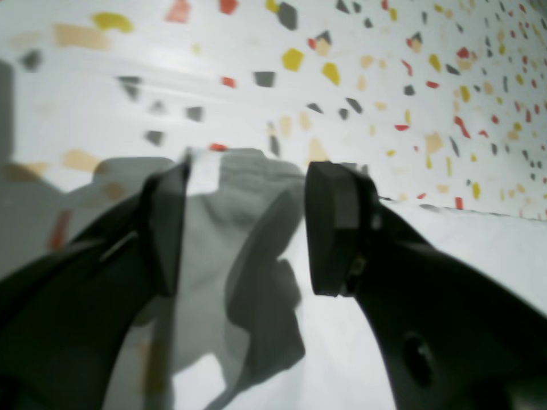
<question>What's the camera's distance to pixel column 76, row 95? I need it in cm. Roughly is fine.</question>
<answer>9 centimeters</answer>
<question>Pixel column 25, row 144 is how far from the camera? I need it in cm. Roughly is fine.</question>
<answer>8 centimeters</answer>
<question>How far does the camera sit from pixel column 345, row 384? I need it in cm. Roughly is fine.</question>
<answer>13 centimeters</answer>
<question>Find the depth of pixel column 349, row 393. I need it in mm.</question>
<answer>133 millimeters</answer>
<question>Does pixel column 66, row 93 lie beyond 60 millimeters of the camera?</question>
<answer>yes</answer>
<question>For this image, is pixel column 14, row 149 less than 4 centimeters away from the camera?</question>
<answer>no</answer>
